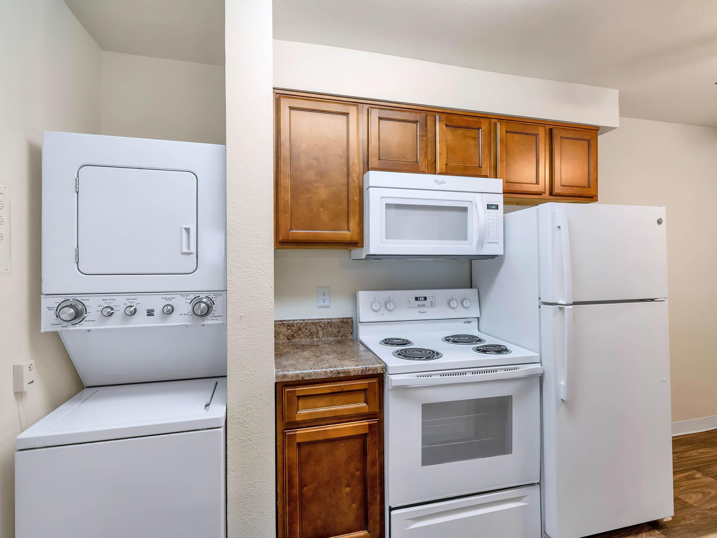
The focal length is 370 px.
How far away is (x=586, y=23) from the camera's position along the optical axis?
178cm

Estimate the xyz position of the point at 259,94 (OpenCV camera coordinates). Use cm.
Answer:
(-38, -68, 143)

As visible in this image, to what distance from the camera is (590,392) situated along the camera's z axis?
180 centimetres

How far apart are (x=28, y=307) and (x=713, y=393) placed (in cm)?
478

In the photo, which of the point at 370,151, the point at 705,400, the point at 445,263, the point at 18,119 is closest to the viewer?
the point at 18,119

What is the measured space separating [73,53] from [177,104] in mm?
492

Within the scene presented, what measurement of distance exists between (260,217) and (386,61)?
1.26 metres

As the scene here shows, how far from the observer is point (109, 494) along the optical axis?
4.16 ft

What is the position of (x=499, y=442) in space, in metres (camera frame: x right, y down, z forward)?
(0.70, 0.86, 1.80)

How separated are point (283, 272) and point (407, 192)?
897mm

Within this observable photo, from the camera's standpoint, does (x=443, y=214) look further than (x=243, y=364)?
Yes

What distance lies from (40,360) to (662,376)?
2.89 m

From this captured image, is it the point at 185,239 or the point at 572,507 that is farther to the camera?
the point at 572,507

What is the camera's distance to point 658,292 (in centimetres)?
192

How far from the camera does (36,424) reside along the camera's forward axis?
130 cm

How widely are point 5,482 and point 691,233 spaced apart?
181 inches

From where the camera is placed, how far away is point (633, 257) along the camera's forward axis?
188 centimetres

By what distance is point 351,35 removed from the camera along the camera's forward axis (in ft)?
6.17

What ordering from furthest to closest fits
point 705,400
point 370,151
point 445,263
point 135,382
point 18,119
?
point 705,400 > point 445,263 > point 370,151 > point 135,382 > point 18,119

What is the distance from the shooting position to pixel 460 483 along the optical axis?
1.72 m

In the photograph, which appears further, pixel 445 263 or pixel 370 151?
pixel 445 263

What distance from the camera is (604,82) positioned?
2374 mm

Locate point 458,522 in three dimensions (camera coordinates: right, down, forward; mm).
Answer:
(467, 1182, 1707)
